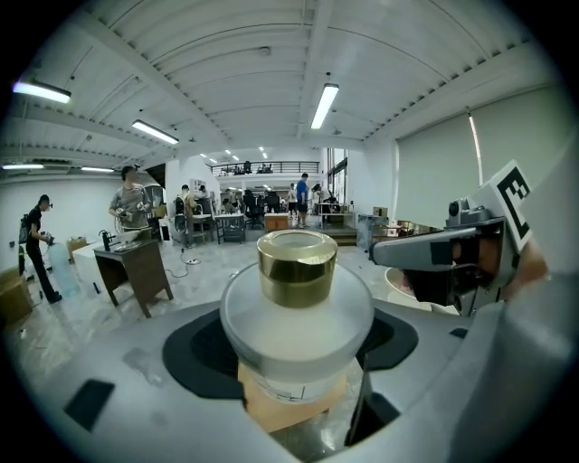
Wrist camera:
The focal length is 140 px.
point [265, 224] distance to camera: 335cm
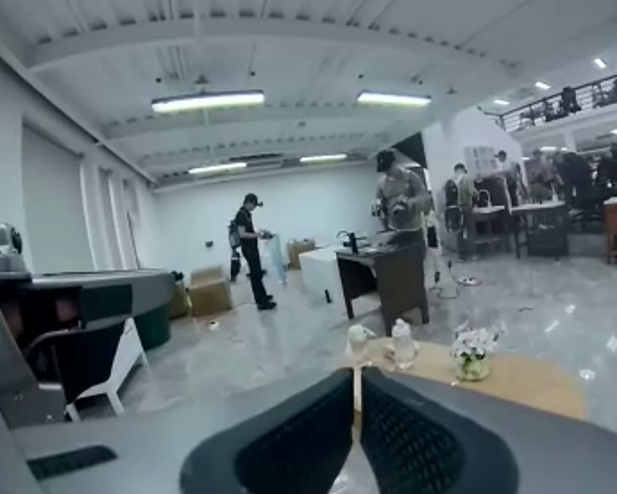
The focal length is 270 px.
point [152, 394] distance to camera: 198cm
